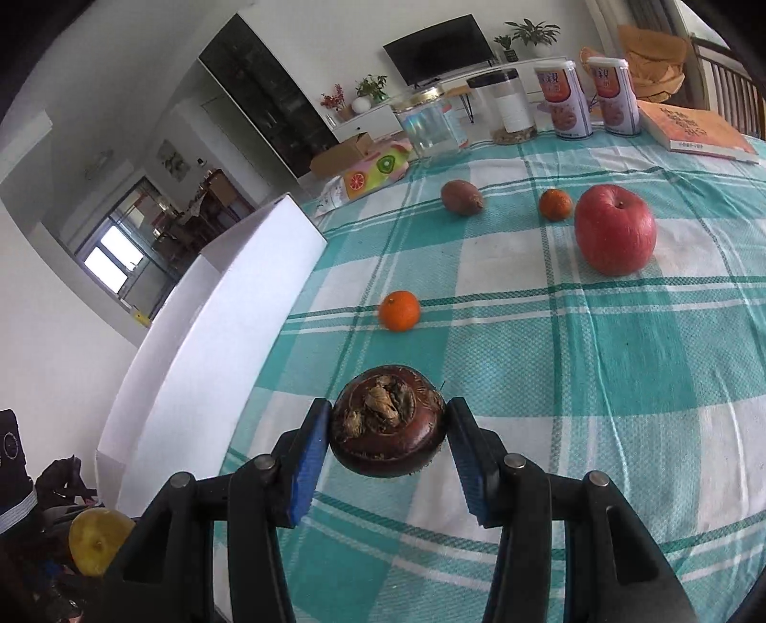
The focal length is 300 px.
- Which has less clearance from the photo's bottom edge, the dark brown round fruit located at <388, 421> or the small orange located at <399, 311>?
= the dark brown round fruit
- A rope from the camera is just long enough to reach the small orange located at <399, 311>. Would it reach the red apple too?
= yes
- If the red apple and the brown oval fruit located at <461, 197> traded places, would the brown oval fruit located at <461, 197> end up to the right or left of the red apple?
= right
- If something struck the red apple on its right as seen in the photo, would the red apple move toward the middle or the edge of the frame?
= the middle
- If the brown oval fruit located at <461, 197> gets picked up only if it is not closer to the camera than the red apple, does the brown oval fruit located at <461, 197> get picked up?
= yes
